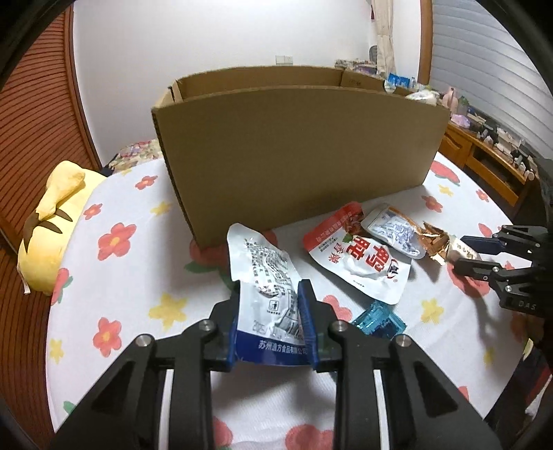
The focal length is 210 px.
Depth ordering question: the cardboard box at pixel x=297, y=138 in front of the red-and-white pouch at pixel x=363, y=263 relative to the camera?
Yes.
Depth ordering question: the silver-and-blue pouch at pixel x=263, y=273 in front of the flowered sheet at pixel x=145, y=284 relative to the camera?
Yes.
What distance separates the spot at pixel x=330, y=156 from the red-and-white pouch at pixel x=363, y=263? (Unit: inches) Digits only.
3.4
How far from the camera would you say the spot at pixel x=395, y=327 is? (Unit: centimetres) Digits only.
11.6
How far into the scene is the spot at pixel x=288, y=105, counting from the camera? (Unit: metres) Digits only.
0.111
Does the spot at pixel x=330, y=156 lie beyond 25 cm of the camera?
No.
